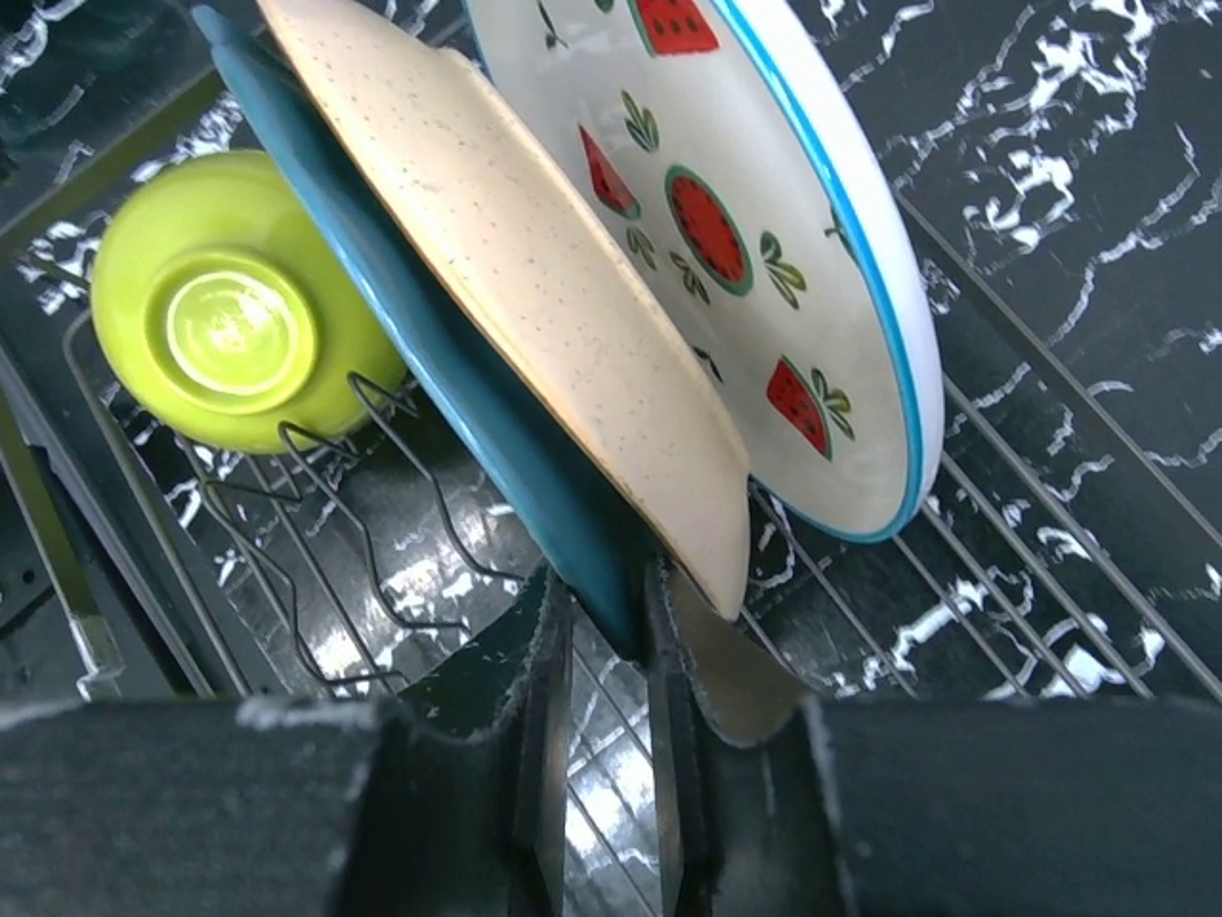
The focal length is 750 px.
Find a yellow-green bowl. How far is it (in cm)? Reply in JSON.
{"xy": [231, 319], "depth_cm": 22.7}
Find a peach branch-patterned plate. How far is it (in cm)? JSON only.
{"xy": [506, 234], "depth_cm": 12.2}
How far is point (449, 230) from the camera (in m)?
0.115
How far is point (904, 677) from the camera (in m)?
0.282
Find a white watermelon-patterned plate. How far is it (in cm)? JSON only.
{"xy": [697, 119], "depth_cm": 14.9}
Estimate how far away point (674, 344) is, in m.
0.146
